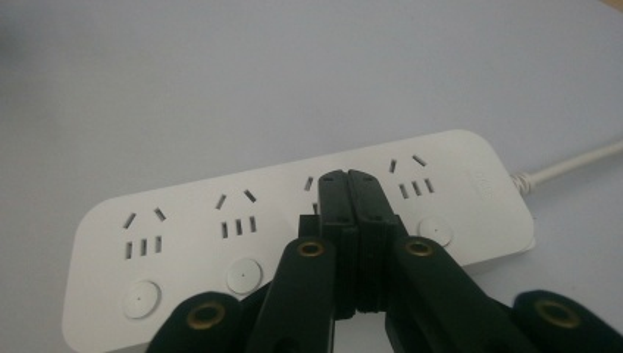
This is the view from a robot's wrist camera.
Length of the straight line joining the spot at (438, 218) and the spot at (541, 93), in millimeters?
Around 144 mm.

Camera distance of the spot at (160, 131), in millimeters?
Roughly 208 mm.

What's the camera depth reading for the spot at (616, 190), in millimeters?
Maybe 178 mm.

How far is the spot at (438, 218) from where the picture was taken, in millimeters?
Roughly 140 mm from the viewpoint.

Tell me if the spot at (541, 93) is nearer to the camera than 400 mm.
yes

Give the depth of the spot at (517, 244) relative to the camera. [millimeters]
Roughly 134 mm from the viewpoint.

